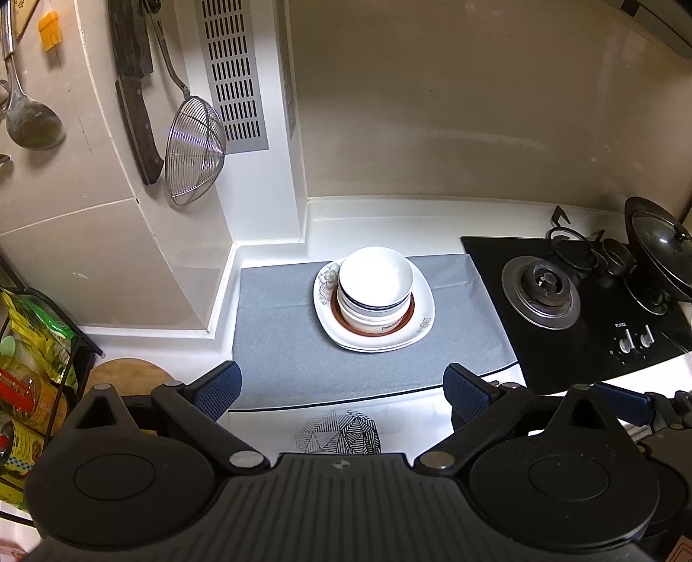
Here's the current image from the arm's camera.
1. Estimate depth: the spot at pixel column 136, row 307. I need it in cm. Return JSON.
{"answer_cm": 47.8}
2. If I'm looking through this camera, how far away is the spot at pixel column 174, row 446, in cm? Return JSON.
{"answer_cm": 6.0}
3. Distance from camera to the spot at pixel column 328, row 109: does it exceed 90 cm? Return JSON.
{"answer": false}
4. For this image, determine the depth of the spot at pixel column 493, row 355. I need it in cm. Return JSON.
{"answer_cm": 53.6}
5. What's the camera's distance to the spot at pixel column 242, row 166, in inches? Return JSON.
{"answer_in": 21.1}
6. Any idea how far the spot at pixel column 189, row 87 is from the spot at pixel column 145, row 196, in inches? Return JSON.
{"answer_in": 8.8}
